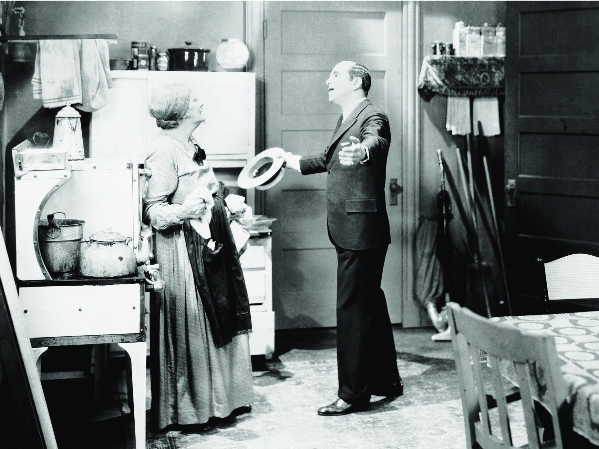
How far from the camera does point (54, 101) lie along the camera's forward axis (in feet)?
15.1

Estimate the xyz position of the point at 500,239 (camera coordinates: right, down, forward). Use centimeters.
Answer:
(147, 11, 568)

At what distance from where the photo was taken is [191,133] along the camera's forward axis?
3.72 metres

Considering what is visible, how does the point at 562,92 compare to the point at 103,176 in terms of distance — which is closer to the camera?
the point at 103,176

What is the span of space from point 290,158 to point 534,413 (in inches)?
96.7

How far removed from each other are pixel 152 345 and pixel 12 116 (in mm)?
2095

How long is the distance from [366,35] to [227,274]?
2.44m

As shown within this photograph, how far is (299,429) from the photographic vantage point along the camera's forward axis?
3.72 meters

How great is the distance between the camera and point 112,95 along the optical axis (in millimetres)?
4792

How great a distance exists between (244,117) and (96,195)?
6.31ft

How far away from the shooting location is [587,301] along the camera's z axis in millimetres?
4979

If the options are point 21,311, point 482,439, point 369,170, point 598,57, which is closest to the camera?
point 482,439

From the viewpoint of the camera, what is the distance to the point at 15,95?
4.86 meters

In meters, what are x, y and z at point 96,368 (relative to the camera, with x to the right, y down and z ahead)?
(-1.05, 0.74, 4.00)

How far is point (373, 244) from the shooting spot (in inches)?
152

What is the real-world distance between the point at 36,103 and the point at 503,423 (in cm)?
381

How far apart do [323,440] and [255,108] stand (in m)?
2.43

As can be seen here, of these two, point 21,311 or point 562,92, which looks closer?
point 21,311

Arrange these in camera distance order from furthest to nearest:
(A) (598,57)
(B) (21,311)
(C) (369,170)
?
(A) (598,57) > (C) (369,170) > (B) (21,311)

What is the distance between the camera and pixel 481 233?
5.82 m

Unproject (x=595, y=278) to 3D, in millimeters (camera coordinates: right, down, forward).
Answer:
(1235, 224, 3223)

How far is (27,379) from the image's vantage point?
9.23 ft
